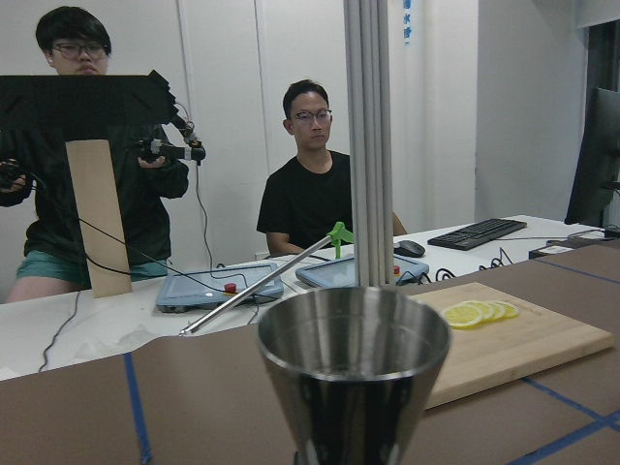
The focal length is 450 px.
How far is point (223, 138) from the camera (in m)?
2.543
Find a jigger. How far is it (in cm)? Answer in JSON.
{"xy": [354, 356], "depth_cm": 14.1}
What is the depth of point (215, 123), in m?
2.509
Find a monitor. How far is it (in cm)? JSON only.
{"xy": [595, 183], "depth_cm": 112.9}
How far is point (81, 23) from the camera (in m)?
1.358
